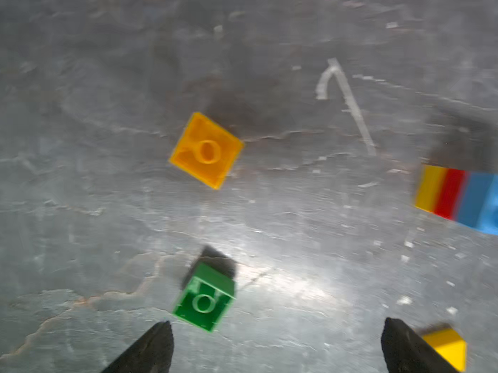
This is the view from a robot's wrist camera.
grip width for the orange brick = 3 centimetres.
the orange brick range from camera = 14 centimetres.
